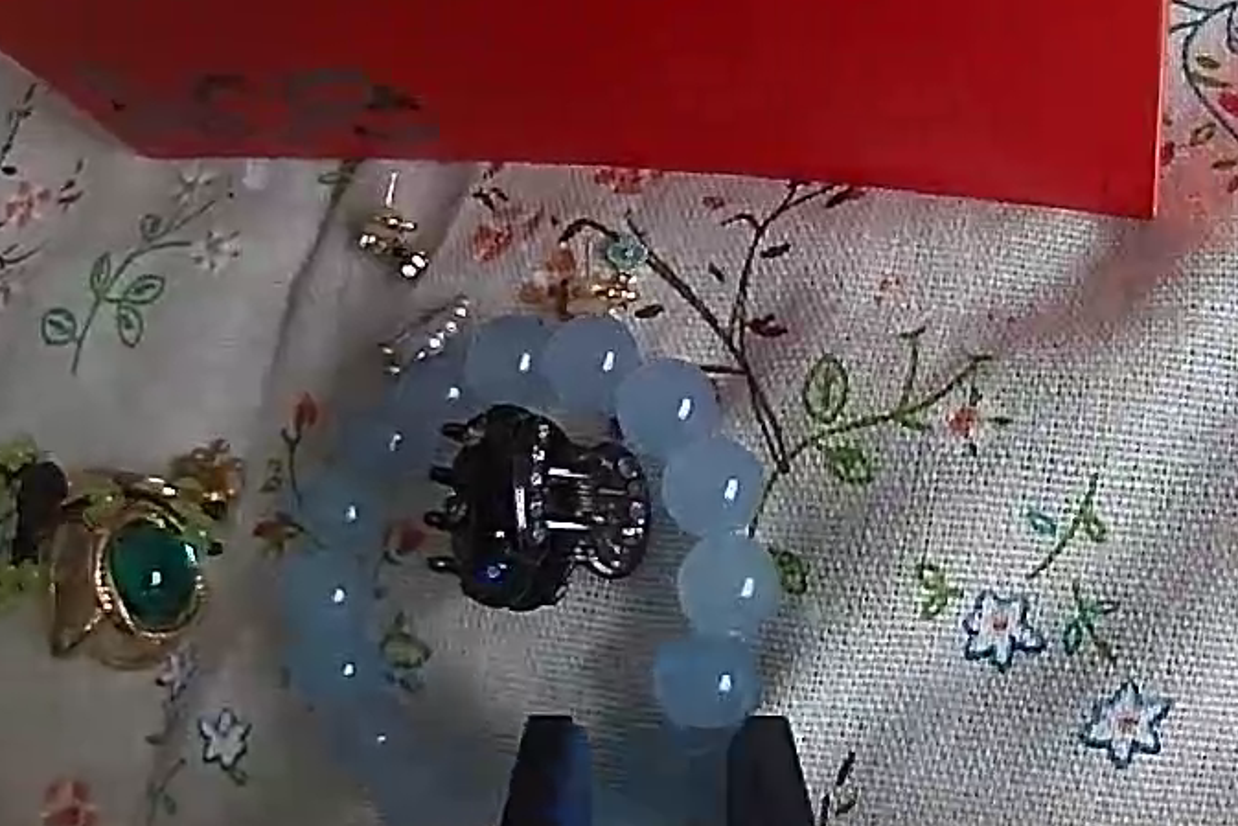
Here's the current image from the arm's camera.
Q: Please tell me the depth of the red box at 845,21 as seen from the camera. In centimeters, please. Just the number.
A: 10.7
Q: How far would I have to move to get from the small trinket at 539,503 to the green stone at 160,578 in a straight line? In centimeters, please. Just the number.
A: 6.7
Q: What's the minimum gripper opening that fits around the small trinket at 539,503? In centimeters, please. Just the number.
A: 2.4
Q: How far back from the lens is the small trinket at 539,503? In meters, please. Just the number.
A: 0.129
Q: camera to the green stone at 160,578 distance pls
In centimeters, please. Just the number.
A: 15.6
